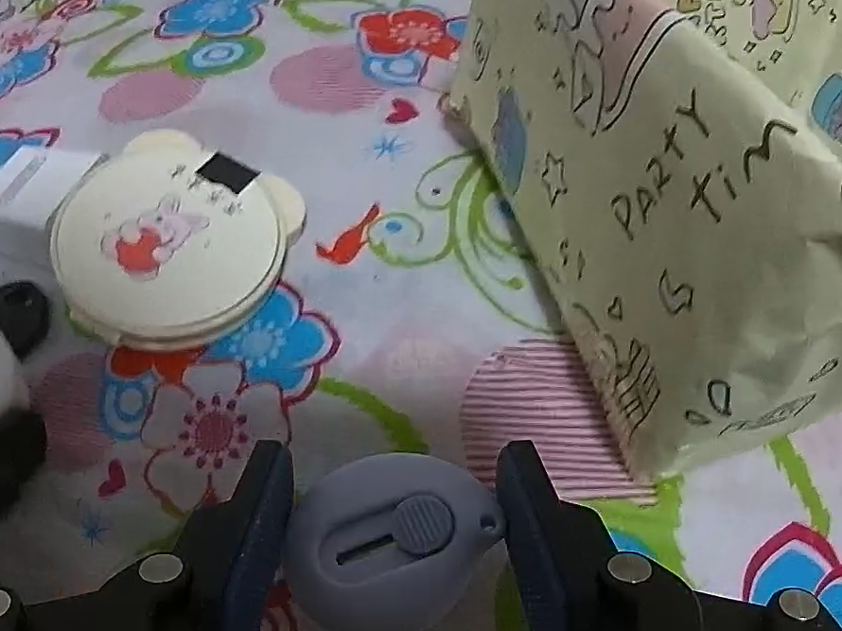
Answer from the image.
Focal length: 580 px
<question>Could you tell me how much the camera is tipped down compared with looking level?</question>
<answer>53°.</answer>
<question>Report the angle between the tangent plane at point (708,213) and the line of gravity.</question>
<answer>1°.</answer>
